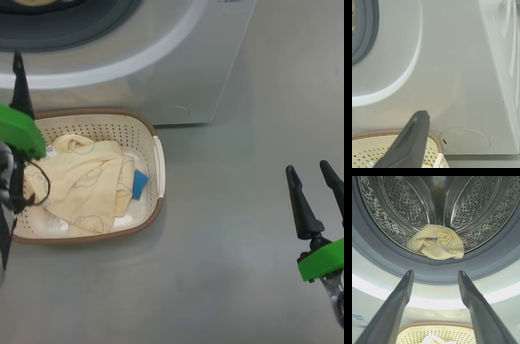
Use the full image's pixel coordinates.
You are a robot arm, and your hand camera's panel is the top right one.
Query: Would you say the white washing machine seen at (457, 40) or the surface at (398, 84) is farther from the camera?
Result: surface at (398, 84)
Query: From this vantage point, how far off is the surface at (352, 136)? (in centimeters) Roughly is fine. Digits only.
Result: 56
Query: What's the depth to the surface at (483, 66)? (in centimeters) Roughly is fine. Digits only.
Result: 34
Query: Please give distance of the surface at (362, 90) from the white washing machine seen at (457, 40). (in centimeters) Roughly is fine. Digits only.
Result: 25
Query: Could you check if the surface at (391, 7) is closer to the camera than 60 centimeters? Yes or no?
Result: yes
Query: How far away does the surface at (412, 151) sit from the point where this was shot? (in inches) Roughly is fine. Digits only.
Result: 4
